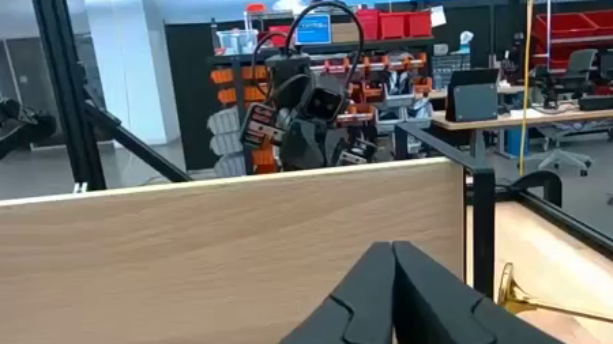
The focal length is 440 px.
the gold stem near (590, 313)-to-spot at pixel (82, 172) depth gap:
0.3 metres.
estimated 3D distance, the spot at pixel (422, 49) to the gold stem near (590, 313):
2.1 metres.
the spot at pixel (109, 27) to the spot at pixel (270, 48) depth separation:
2.6 metres.
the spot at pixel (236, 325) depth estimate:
0.3 metres.
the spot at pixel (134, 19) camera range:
5.1 metres.
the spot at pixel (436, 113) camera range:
2.5 metres.
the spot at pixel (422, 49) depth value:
2.3 metres.
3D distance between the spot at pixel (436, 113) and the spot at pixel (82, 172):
2.1 metres.
